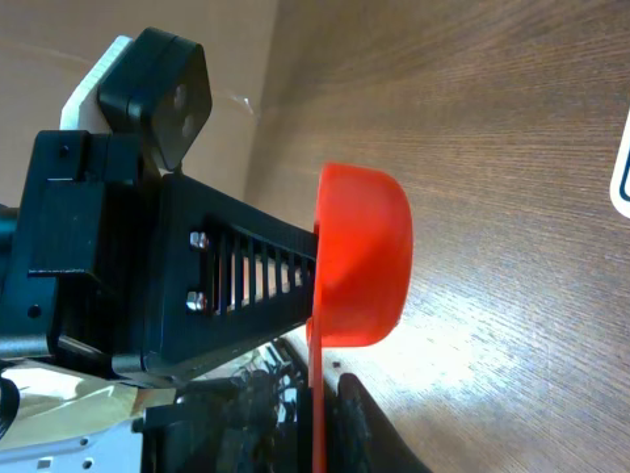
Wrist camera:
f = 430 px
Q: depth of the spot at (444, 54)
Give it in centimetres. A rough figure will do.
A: The camera is 32 centimetres from the spot at (444, 54).
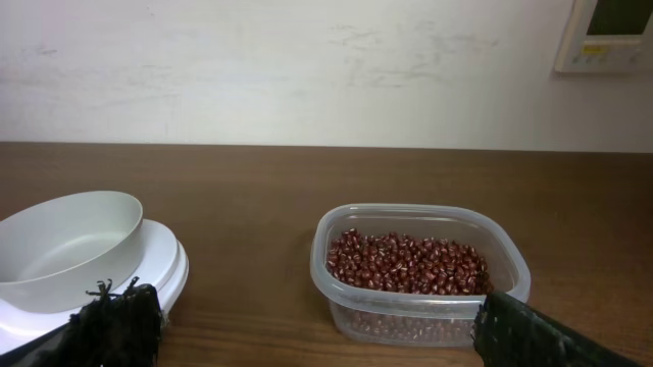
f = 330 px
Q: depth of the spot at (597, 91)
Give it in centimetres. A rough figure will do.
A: The camera is 55 centimetres from the spot at (597, 91).
